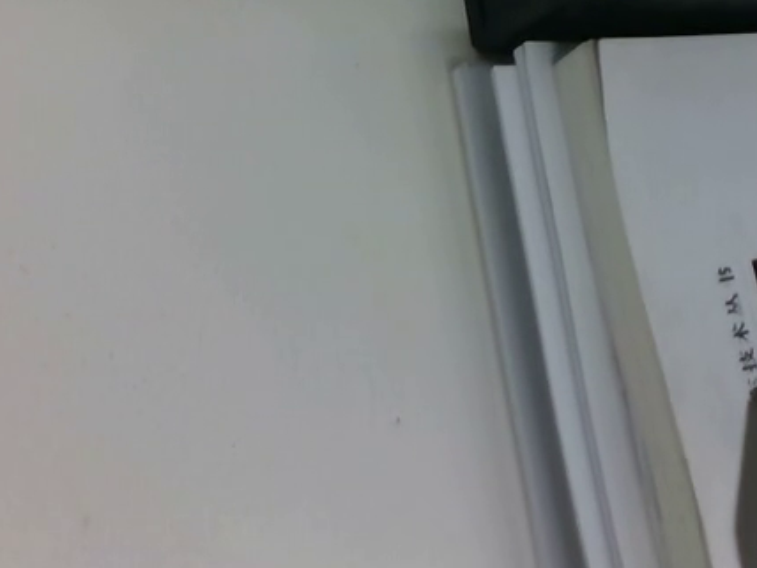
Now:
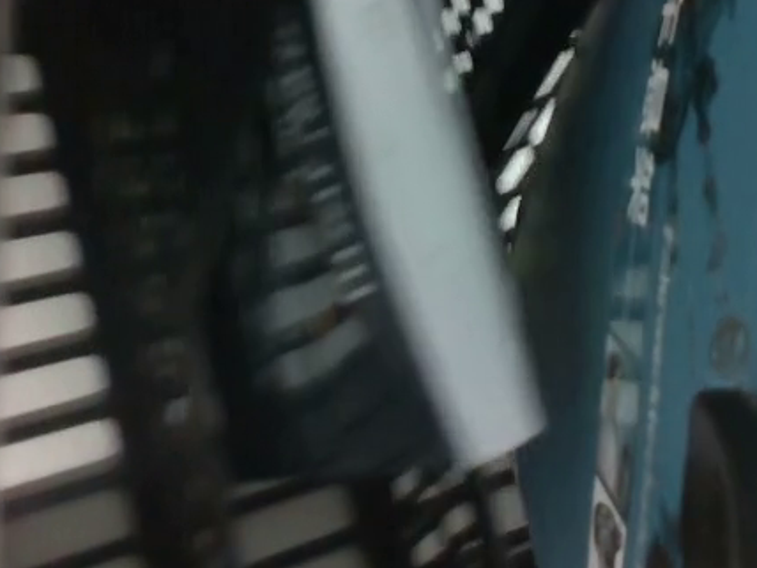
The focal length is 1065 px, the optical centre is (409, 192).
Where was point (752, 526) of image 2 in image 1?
on the gripper
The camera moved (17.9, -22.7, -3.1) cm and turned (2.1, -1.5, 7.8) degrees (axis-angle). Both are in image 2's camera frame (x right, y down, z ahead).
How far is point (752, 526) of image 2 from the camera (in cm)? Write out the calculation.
Match in image 1: it moves with the camera, so can't triangulate
Estimated depth ≈ 8.1 cm
